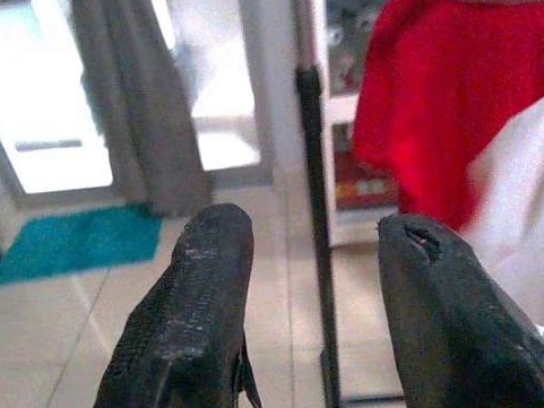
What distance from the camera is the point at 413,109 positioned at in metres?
0.553

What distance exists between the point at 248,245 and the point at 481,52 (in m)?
0.468

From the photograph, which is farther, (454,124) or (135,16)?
(135,16)

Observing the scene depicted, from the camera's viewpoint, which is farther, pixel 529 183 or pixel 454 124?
pixel 454 124

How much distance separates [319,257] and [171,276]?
0.640 m

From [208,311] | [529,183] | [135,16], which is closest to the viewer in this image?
[208,311]

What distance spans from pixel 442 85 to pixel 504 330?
50.2 centimetres

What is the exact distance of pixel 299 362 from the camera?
97.0 cm

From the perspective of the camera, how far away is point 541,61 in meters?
0.431

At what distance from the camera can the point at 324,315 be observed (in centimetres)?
80.9

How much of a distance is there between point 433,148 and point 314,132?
0.157 m

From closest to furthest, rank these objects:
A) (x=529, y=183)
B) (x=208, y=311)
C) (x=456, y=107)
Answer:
(x=208, y=311)
(x=529, y=183)
(x=456, y=107)

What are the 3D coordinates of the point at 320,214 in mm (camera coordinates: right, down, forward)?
(66, 15, 633)

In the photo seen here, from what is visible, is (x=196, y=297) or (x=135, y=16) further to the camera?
(x=135, y=16)

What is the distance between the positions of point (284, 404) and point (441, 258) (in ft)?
3.015

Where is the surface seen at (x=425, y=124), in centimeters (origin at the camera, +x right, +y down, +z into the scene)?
(18.8, -9.7, 55.4)

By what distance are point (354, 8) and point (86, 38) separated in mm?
677

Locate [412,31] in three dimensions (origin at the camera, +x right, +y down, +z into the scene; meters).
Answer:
(0.158, -0.195, 0.506)

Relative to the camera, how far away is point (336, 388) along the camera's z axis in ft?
2.793

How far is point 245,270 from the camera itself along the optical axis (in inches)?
3.12

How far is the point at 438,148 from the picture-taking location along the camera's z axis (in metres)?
0.561

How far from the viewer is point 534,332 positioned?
6.3cm

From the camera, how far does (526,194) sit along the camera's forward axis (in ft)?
1.226
